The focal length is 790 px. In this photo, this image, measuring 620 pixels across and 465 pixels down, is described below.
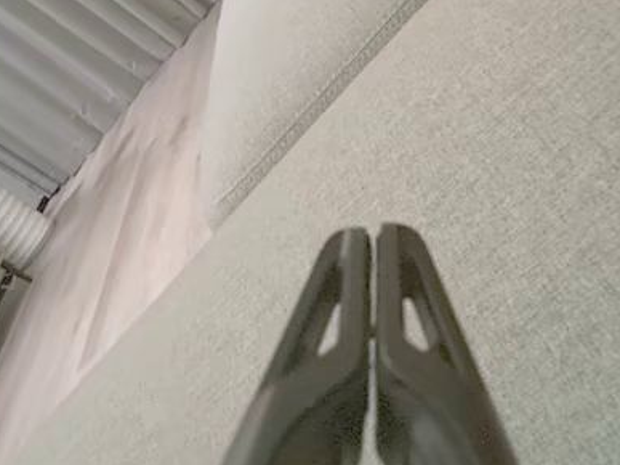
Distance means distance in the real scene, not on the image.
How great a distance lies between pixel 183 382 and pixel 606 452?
0.741ft

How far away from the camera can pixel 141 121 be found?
11.318 feet

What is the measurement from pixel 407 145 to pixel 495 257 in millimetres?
98

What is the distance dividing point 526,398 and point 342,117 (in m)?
0.244

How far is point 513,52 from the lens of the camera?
29.6cm

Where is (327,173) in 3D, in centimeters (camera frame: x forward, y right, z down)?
(37.7, 0.9, -2.8)

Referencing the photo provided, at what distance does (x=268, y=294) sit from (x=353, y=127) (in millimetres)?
99

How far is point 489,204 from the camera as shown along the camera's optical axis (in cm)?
25.2

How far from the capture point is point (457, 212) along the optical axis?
10.36 inches

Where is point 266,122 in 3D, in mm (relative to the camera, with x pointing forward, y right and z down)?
(663, -36, -93)

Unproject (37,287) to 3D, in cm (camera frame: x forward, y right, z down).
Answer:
(307.5, -102.5, 20.5)

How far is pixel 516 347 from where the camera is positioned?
0.210 meters

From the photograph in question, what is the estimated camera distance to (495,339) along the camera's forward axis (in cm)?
21.7

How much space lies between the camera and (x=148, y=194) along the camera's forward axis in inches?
99.23

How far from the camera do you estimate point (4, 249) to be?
3.315 metres

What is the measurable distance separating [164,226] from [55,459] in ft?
5.513

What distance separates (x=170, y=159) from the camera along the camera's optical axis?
2.532 metres
